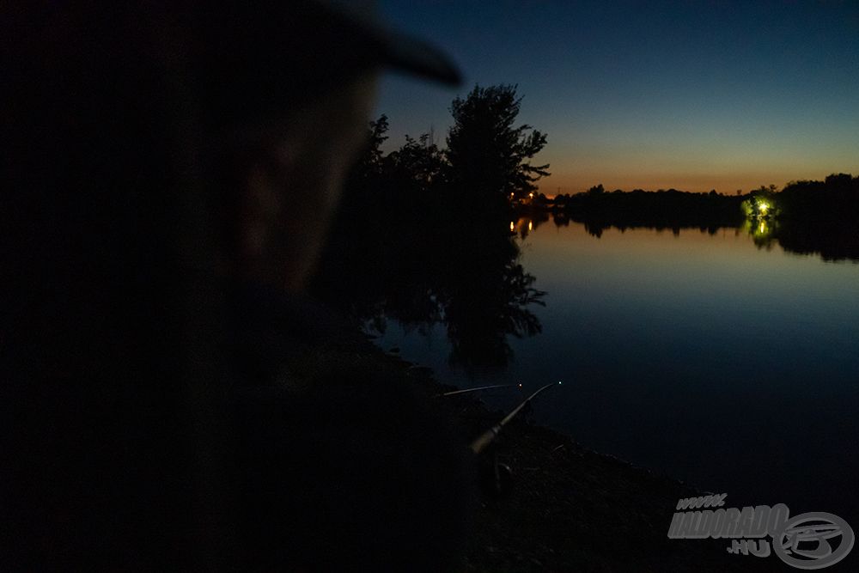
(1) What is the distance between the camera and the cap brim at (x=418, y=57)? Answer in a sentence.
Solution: The cap brim at (x=418, y=57) lies at roughly 418 millimetres from the camera.
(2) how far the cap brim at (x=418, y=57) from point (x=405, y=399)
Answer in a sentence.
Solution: The actual distance between the cap brim at (x=418, y=57) and point (x=405, y=399) is close to 245 millimetres.
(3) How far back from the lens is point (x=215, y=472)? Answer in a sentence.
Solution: Measured from the camera, point (x=215, y=472) is 371 millimetres away.
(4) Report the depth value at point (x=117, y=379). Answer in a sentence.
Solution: From the viewpoint of this photo, point (x=117, y=379) is 348 millimetres away.
